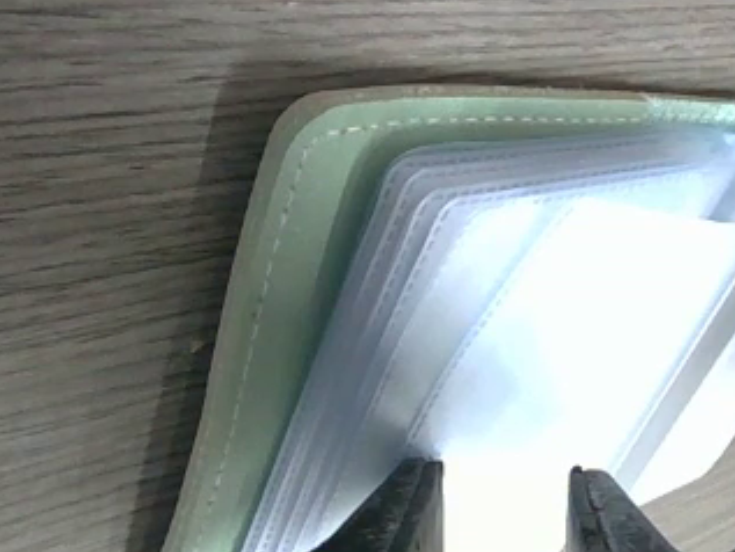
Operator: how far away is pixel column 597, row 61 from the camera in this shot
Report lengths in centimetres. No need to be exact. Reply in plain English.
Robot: The z-distance from the camera to pixel column 597, row 61 is 13 cm.
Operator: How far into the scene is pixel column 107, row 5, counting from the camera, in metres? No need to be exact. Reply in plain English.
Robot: From the viewpoint of this photo, pixel column 107, row 5 is 0.09 m away.
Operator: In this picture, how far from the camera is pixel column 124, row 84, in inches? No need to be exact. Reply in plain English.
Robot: The distance between the lens and pixel column 124, row 84 is 4 in.
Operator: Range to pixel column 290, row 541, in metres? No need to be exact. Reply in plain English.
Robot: The range from the camera to pixel column 290, row 541 is 0.15 m.
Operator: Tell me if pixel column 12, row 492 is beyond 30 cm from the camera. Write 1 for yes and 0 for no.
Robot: 0
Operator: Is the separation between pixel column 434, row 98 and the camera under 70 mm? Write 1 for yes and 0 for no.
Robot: 0
